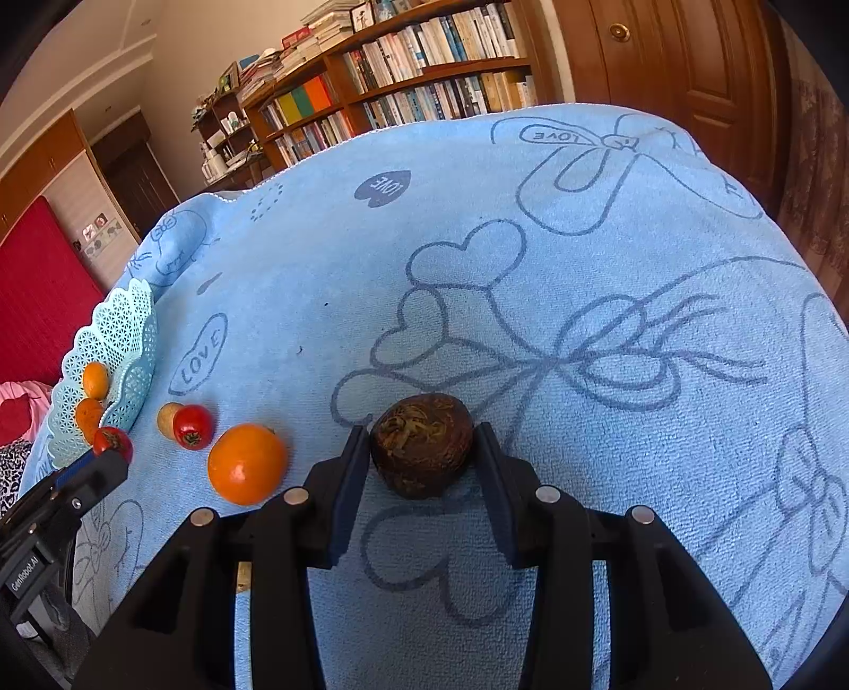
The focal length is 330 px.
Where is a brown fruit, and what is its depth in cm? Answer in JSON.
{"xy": [423, 437], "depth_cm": 10.9}
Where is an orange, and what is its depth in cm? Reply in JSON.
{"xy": [249, 460], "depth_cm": 11.9}
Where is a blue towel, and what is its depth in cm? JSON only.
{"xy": [564, 269], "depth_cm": 16.4}
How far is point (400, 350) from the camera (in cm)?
16.4
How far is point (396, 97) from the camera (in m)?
1.011
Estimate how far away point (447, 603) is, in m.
0.088
